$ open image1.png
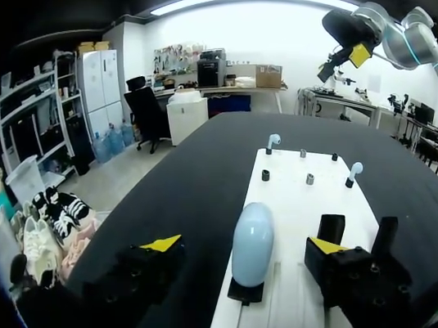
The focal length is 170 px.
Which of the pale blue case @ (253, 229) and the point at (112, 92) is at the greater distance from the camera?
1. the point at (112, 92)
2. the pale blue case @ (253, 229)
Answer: 1.
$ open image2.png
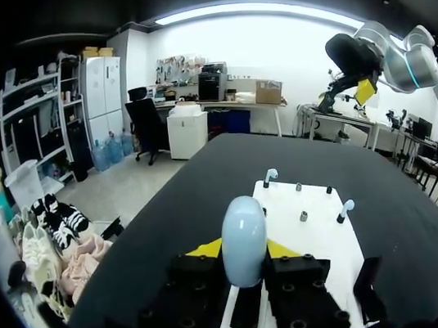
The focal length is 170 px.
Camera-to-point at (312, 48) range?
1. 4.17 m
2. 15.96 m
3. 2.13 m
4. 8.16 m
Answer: 3.
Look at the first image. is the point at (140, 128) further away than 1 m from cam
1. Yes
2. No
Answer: 1.
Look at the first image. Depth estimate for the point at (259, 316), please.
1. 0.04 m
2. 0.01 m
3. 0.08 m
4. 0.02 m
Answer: 3.
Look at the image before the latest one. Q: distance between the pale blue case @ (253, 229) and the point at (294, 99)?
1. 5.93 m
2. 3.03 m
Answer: 2.
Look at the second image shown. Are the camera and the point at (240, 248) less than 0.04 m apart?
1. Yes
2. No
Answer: 2.
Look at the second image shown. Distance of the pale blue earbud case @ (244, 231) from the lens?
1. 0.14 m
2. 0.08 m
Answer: 2.
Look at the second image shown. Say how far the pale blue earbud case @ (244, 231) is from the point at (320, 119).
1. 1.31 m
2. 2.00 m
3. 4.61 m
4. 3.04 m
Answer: 4.
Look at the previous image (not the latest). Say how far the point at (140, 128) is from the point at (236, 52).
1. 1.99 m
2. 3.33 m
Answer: 1.
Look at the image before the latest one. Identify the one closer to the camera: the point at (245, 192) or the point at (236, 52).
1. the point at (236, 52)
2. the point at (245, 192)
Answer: 2.
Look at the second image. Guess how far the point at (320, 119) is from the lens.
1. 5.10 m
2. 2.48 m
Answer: 2.
